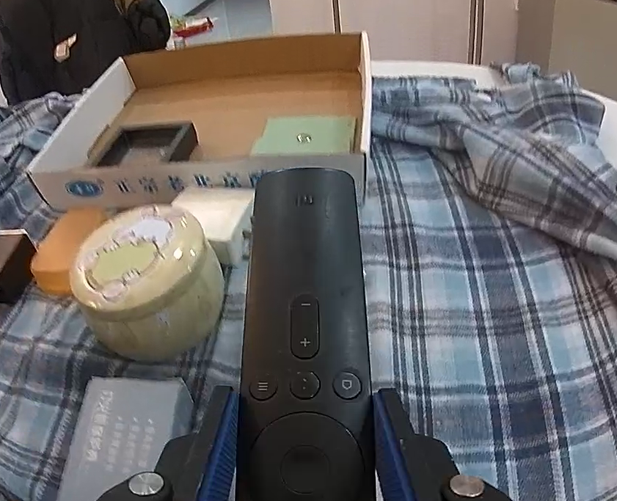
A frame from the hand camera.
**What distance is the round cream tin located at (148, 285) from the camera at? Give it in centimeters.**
18.2

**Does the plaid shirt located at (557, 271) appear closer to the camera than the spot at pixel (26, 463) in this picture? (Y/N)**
N

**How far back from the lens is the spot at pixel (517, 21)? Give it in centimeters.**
138.4

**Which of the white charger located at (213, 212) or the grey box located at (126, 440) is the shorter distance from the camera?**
grey box

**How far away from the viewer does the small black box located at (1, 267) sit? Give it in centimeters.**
23.0

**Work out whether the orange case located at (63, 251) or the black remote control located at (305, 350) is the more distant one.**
orange case

